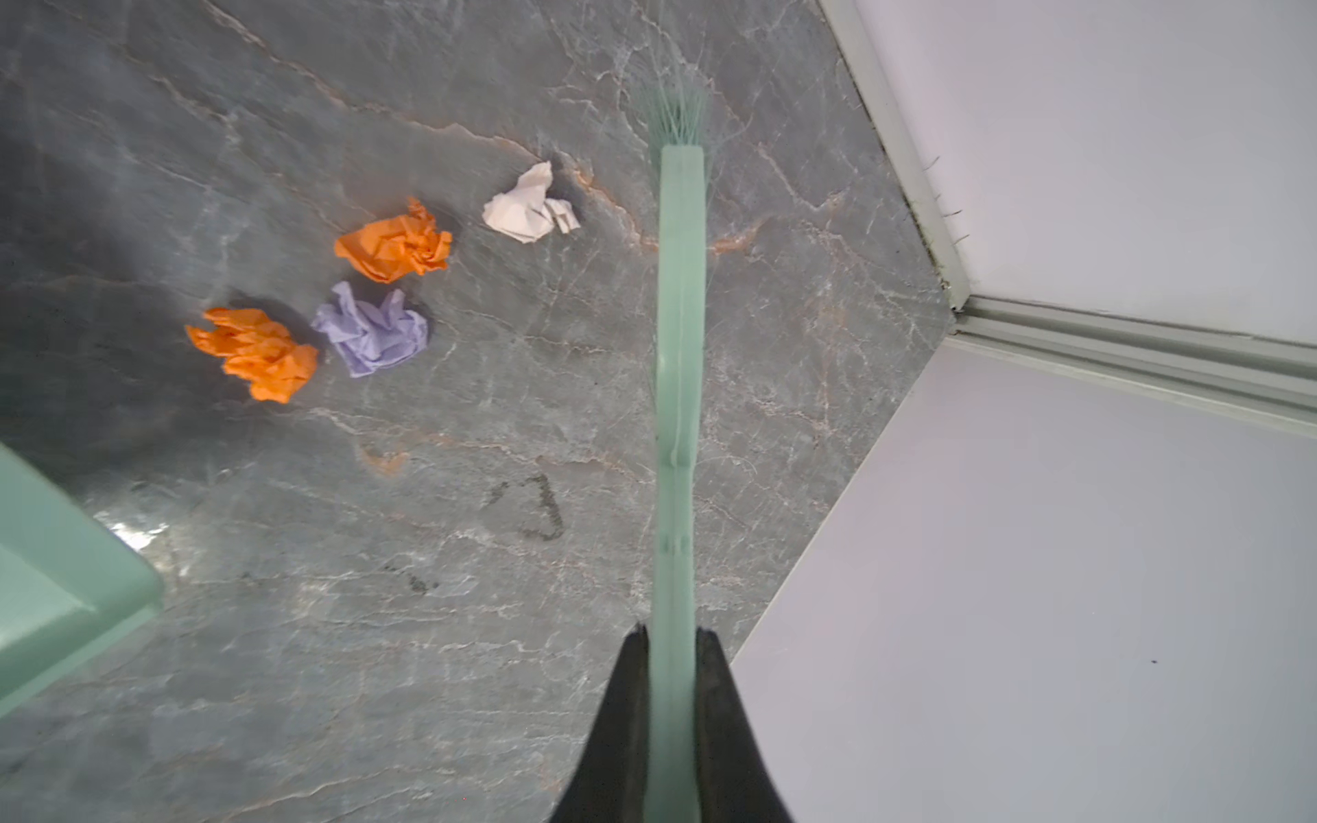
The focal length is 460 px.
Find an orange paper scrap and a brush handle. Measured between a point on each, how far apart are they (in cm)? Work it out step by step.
Orange paper scrap: pixel (258, 350), depth ≈ 16.3 cm
Brush handle: pixel (679, 372), depth ≈ 9.6 cm
Difference in the image plane ≈ 14.7 cm
Depth difference = 16.3 − 9.6 = 6.7 cm
Total distance = √(difference in the image plane² + depth difference²) = √(14.7² + 6.7²) = 16.2 cm
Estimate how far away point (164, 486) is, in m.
0.17
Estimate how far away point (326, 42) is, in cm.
15.8
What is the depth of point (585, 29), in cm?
19.6
